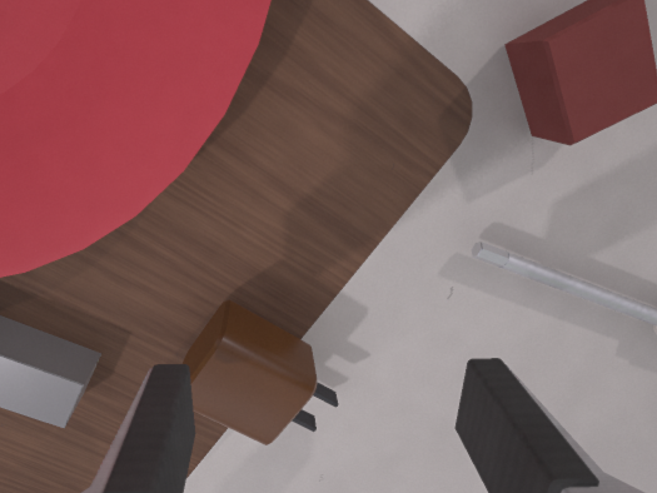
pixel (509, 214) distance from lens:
5.8 inches
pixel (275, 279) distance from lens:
5.7 inches
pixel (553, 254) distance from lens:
6.1 inches
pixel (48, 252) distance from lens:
4.4 inches
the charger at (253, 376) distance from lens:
5.0 inches
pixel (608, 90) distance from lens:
4.6 inches
